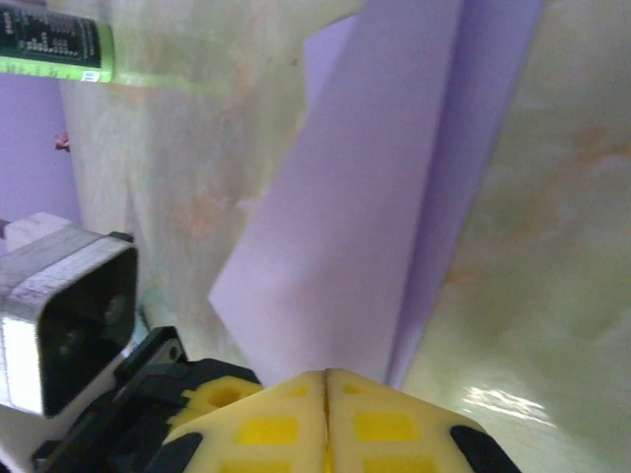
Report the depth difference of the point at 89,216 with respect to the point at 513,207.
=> About 0.459 meters.
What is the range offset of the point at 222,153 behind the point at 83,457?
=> Close to 0.076 meters.
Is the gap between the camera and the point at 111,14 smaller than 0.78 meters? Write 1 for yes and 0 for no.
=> 1
